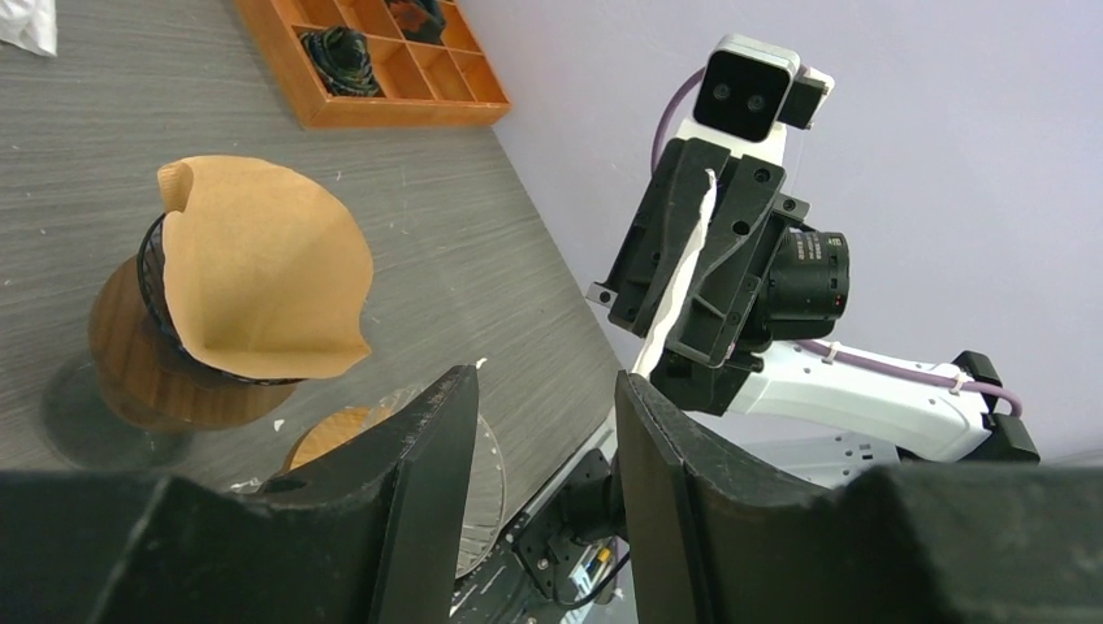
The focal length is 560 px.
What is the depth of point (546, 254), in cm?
82.8
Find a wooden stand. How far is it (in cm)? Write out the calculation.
Position in the image: (130, 371)
Edges: (93, 309), (241, 425)
Apparent span = √((241 - 93)² + (425 - 309)²) = 188 px
Real span ≈ 8.3 cm
Distance from the camera = focal length × real span / apparent span = 560 × 8.3 / 188 = 24.7 cm
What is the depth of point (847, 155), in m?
0.673
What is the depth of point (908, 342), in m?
0.698
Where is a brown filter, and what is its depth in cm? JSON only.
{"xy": [260, 280], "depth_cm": 28.6}
